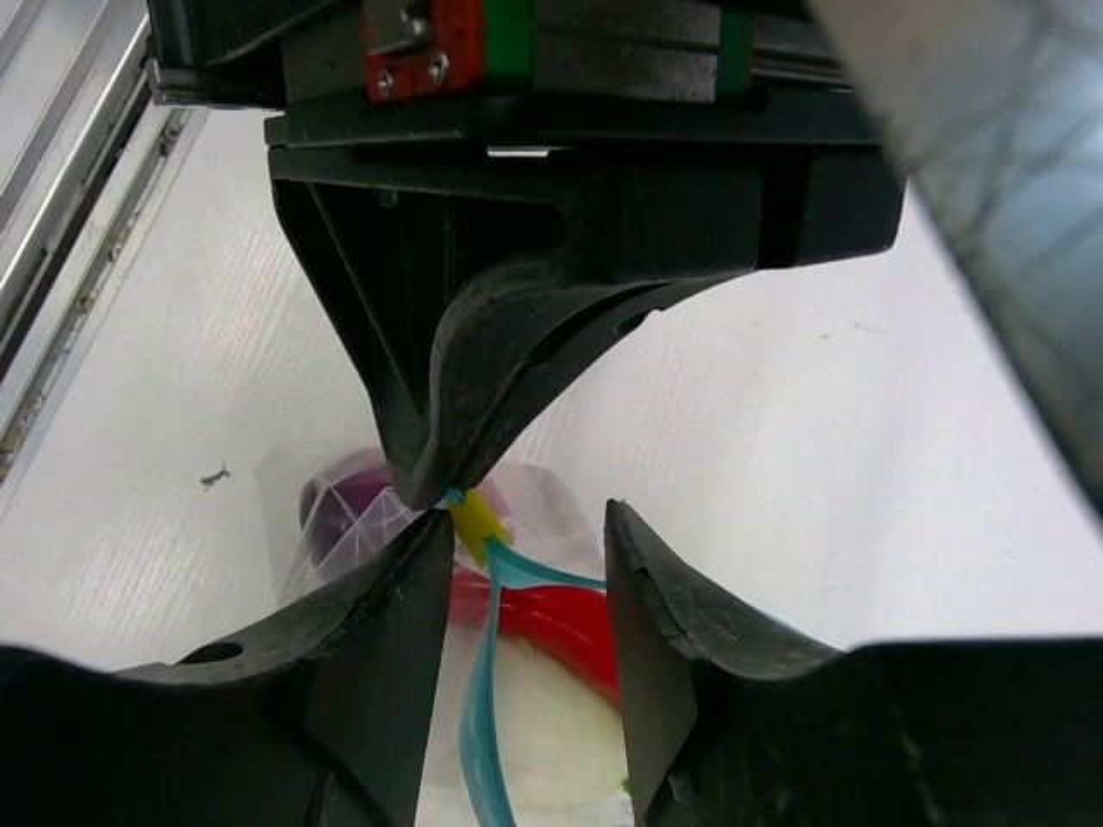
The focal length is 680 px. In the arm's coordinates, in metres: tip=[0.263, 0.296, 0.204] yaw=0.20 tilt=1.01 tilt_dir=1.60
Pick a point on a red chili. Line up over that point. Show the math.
Red chili: at (579, 645)
Going straight down, the gripper lands at: (445, 500)
Gap right in the picture ≈ 0.059 m
Gap up in the picture ≈ -0.066 m
Picture right, in the arm's axes = (cos(yaw), sin(yaw)) = (cos(0.20), sin(0.20)) = (0.980, 0.199)
Picture up, in the arm's axes = (-sin(yaw), cos(yaw)) = (-0.199, 0.980)
Move = gap right × picture right + gap up × picture up = 0.059 × (0.980, 0.199) + (-0.066) × (-0.199, 0.980) = (0.071, -0.053) m
Goal = tip + move = (0.263, 0.296) + (0.071, -0.053) = (0.334, 0.243) m
Distance to move = √(0.071² + (-0.053)²) = 0.089 m
Lined up to begin with (within 0.02 m)? 0.089 ≥ 0.02, so no
